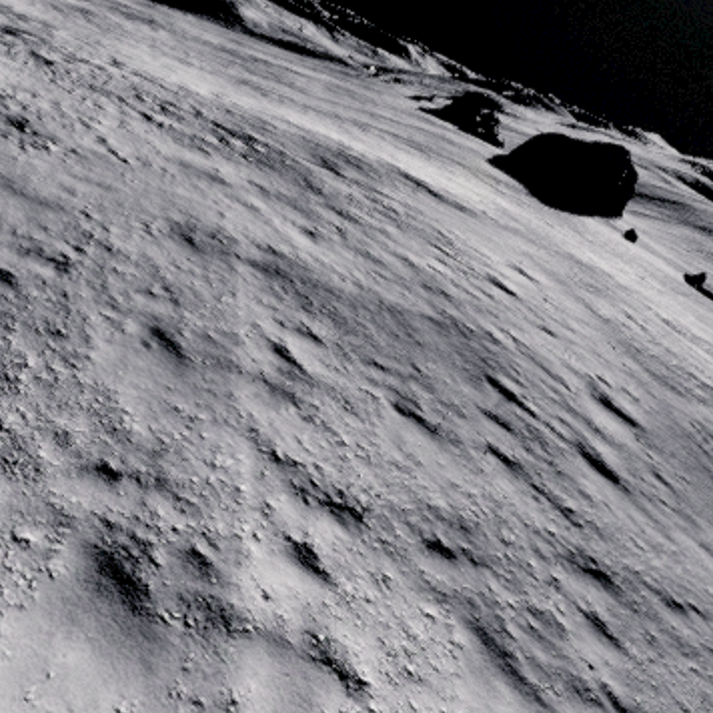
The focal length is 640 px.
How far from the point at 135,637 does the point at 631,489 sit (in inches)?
380

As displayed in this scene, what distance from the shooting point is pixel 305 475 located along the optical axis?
8111mm

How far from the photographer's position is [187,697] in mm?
5245

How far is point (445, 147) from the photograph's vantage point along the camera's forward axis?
2070 inches

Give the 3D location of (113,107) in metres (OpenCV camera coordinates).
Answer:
(-7.69, -7.96, 19.75)

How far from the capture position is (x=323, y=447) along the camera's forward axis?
8767 mm

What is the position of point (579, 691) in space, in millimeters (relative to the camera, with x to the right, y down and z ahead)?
(2508, 3705, 7519)

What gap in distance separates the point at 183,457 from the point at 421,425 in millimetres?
4374

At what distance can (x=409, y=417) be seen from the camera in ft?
34.8

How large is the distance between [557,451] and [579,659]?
4.52 m

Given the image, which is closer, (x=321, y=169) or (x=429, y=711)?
(x=429, y=711)

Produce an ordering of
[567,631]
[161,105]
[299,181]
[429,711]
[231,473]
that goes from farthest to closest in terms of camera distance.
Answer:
1. [161,105]
2. [299,181]
3. [567,631]
4. [231,473]
5. [429,711]

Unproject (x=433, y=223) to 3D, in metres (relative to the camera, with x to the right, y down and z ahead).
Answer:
(2.78, -4.84, 22.54)

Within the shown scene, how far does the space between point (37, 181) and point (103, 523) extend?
8648mm

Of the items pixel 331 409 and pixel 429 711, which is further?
pixel 331 409

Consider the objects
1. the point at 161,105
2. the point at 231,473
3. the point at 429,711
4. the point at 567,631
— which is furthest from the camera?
the point at 161,105

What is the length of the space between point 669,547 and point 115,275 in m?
10.3

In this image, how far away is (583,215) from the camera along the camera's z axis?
177ft

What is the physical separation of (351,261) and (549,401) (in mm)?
5685

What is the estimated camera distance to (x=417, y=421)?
10623mm

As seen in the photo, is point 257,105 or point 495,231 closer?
point 495,231

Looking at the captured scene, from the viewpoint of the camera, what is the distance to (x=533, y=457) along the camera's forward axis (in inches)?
448

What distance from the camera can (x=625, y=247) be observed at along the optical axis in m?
48.3
